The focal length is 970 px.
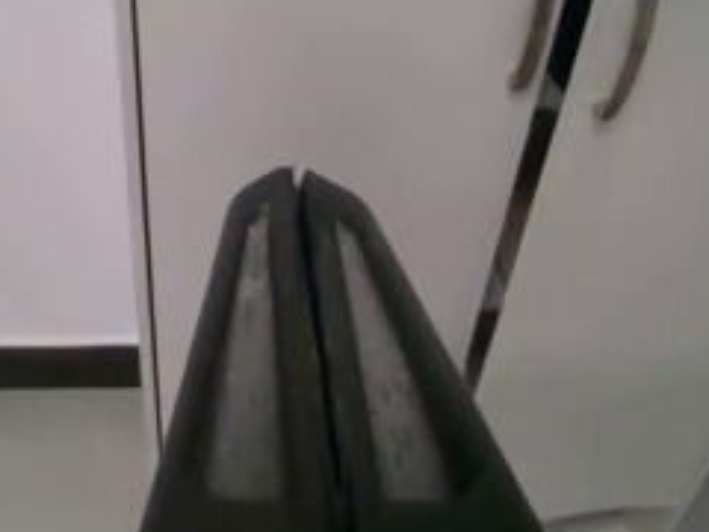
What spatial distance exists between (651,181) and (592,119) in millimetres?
81

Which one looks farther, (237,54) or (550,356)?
(550,356)

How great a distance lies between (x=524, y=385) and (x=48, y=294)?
0.57 metres

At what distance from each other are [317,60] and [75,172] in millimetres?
494

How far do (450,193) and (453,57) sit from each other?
0.369 ft

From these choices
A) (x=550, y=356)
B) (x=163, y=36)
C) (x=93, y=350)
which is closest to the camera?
(x=163, y=36)

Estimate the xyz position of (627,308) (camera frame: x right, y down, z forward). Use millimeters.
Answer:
(214, 34, 813)

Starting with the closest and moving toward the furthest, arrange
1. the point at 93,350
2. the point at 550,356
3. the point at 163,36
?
the point at 163,36, the point at 550,356, the point at 93,350

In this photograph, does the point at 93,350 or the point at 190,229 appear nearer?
the point at 190,229

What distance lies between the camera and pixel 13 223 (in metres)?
1.03

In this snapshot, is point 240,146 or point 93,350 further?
point 93,350

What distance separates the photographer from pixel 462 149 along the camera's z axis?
25.97 inches

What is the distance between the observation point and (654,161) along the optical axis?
2.300ft

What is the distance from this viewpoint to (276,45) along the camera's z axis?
0.57 meters

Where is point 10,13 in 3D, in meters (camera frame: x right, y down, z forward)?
(-0.316, -0.232, 0.853)

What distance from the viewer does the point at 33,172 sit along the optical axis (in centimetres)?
98.8

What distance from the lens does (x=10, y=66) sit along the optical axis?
892mm

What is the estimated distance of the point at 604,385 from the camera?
34.81 inches

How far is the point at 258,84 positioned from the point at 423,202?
160 mm

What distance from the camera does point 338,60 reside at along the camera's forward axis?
0.59 meters

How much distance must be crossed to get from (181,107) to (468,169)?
0.668 feet

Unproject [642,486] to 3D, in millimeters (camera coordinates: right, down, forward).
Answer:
(282, 219, 1019)

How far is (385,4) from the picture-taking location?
22.33 inches
